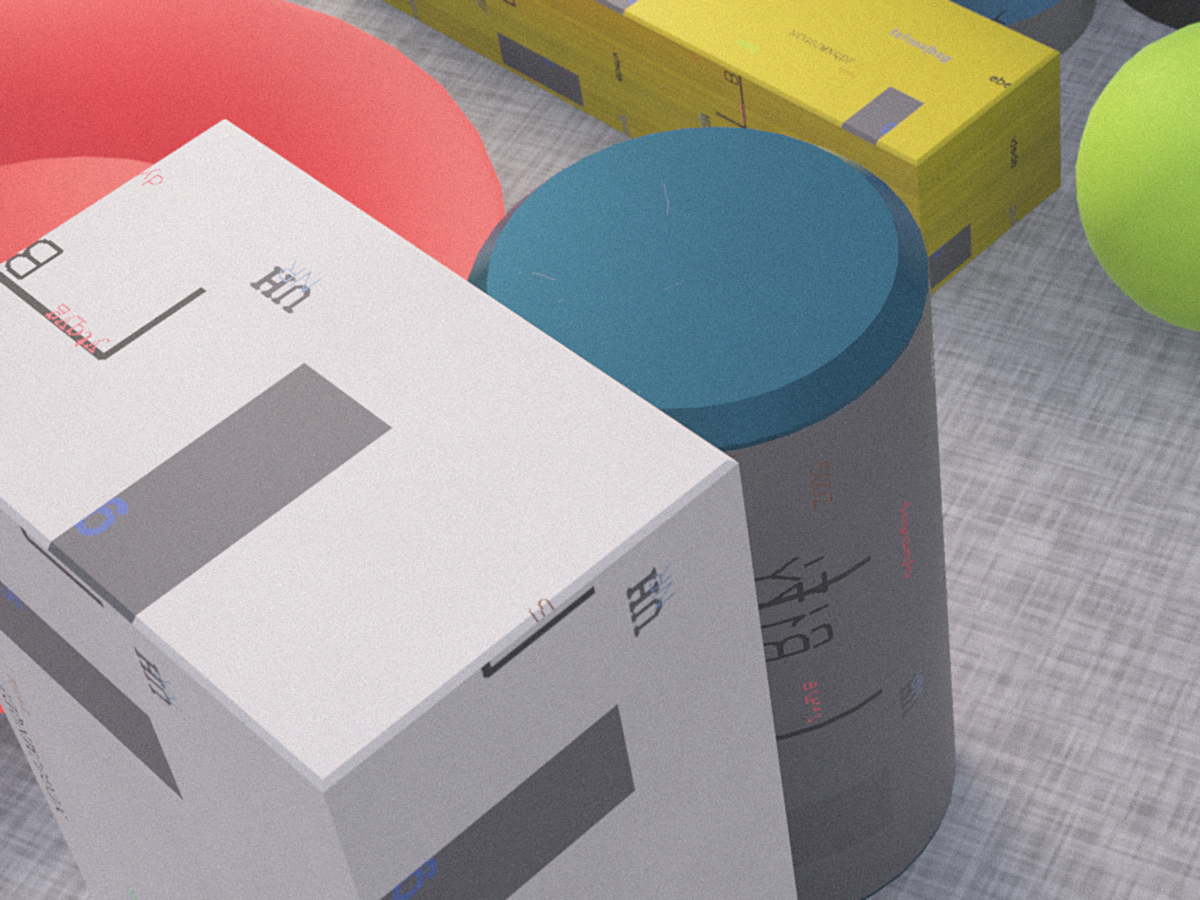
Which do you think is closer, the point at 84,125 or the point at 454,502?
the point at 454,502

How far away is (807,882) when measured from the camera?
0.424 meters

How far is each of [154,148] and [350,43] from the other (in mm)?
50

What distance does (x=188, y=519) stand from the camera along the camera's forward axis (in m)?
0.301

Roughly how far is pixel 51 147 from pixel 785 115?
0.175 metres

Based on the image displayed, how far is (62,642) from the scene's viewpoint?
0.323 meters

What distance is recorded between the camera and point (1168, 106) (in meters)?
0.484

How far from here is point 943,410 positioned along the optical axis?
51.3 cm

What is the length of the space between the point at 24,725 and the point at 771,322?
4.69 inches

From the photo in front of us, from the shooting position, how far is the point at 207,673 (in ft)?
0.933

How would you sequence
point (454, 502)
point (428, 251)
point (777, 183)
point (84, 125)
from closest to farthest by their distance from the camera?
point (454, 502) < point (777, 183) < point (428, 251) < point (84, 125)

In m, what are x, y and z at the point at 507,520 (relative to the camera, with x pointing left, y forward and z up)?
(0.010, 0.294, -0.008)

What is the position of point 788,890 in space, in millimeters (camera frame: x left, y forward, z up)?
(-25, 356, -59)

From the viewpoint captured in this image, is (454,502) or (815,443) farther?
(815,443)

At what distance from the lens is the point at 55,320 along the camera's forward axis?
12.89 inches

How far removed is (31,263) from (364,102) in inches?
9.87

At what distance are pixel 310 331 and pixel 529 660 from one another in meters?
0.057

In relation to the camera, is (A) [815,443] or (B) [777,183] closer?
(A) [815,443]

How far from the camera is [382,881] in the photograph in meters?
0.288

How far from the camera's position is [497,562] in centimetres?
29.0

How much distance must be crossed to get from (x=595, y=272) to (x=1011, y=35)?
189 mm

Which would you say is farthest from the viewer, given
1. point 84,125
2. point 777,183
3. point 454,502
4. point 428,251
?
point 84,125

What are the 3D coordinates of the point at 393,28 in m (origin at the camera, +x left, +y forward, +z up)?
(0.049, 0.621, 0.099)
